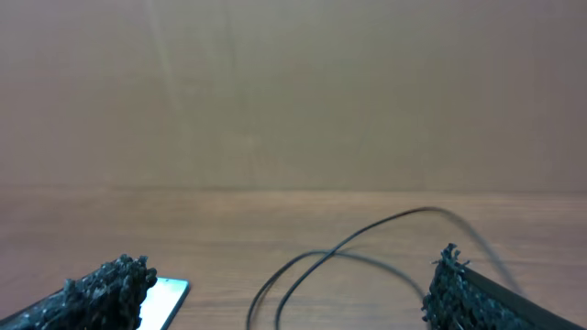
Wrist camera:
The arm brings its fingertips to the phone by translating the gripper 17.9 cm to the left, 27.4 cm down and 23.3 cm forward.
